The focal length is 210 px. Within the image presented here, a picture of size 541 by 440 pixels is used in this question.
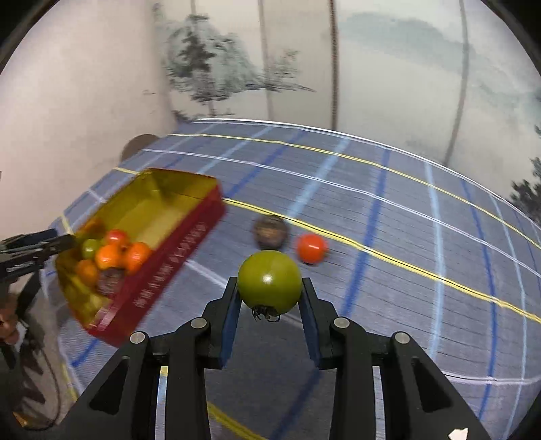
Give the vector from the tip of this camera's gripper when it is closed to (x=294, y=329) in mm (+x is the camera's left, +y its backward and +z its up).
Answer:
(-22, -37, -51)

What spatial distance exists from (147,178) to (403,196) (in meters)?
0.434

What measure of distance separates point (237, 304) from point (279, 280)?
0.025 metres

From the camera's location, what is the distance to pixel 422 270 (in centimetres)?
18.7

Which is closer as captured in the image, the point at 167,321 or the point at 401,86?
the point at 167,321

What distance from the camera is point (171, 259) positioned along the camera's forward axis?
0.205 metres

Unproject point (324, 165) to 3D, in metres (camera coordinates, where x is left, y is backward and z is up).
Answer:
(-0.102, -0.354, 0.117)

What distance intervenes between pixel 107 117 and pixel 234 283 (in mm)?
1798

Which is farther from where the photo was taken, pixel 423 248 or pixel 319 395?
pixel 423 248

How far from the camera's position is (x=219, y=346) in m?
0.067

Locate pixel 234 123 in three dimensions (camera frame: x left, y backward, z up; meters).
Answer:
(0.104, -0.580, 0.329)

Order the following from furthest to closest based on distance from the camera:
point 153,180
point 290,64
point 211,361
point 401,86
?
1. point 290,64
2. point 401,86
3. point 153,180
4. point 211,361

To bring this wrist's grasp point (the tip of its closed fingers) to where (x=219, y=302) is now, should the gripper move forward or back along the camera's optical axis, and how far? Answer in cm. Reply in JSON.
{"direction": "back", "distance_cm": 3.8}

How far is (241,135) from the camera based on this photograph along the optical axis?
494mm

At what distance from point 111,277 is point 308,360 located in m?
0.225

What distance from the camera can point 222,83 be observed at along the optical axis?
3.575ft

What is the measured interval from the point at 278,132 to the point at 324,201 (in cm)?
29.8

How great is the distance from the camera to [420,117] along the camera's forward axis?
0.524 meters

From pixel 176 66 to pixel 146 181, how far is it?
1489 mm

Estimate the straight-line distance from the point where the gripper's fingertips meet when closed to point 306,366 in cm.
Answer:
8.2

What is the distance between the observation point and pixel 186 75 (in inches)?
45.13

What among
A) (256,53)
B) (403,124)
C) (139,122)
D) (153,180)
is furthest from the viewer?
(139,122)

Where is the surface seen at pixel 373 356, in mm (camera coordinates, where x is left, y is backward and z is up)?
(-40, -61, -48)

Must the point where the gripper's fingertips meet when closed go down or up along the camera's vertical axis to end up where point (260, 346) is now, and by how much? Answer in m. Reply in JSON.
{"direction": "down", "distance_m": 0.063}

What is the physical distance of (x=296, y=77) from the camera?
77.7 centimetres

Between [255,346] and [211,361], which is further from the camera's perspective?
[255,346]

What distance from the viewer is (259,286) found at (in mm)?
98
